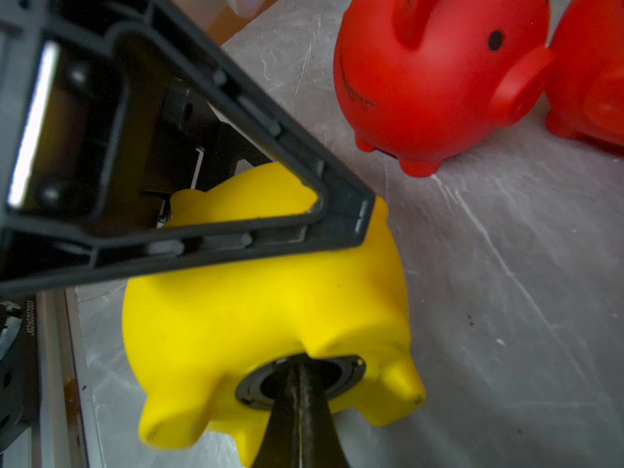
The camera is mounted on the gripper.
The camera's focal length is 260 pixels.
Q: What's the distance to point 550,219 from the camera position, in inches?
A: Around 5.9 inches
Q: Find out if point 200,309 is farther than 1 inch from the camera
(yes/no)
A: Yes
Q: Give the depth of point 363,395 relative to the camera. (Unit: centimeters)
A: Around 10.3 centimeters
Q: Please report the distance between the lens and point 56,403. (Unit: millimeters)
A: Around 194 millimeters
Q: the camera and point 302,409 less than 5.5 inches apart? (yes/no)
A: Yes
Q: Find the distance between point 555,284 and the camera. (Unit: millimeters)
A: Around 134 millimeters
